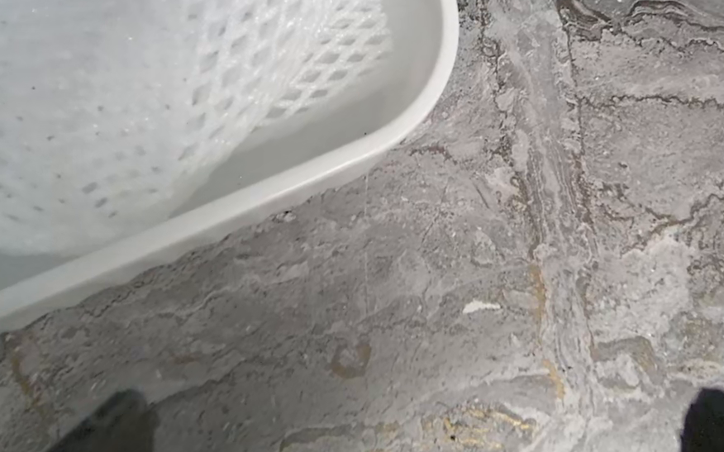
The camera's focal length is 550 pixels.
Q1. camera to the surface at <673, 143> longer than camera to the white tub at <431, 5>?
A1. yes

Q2. How far is the surface at <392, 143> from me, looking through this camera (cm)? Tell me briefly.
A2. Maybe 16.1 cm.

Q3. If you measured straight from the surface at <673, 143> to the white tub at <431, 5> with a ruler, what would you get (cm)? Tell me briefly.
A3. About 13.9 cm apart.

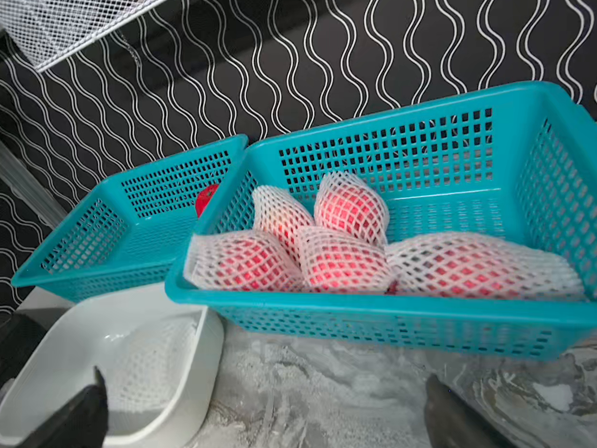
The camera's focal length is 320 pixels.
Q4. camera to the surface at <489, 135> longer than camera to the surface at <338, 99>?
A4. no

Q5. How far is the surface at <356, 251> from me, looking through this camera (cm)? Tell me briefly.
A5. Maybe 29.5 cm.

Q6. If you measured straight from the surface at <146, 156> to the surface at <338, 99> with a ruler, what would you get (cm)? Tell me briefly.
A6. About 38.1 cm apart.

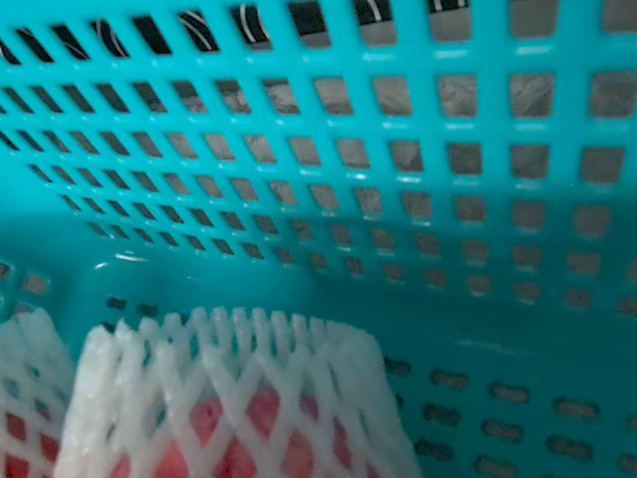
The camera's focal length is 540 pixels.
Q7. camera to the surface at <65, 255> longer than camera to the surface at <153, 122>?
A7. yes

Q8. How far is the surface at <628, 292> from me, looking through this camera (cm)? Tell me briefly.
A8. Maybe 11.3 cm.

Q9. If you measured straight from the surface at <563, 420> to the surface at <65, 255> with a ruler, what would you get (cm)? Tell me briefly.
A9. About 16.6 cm apart.

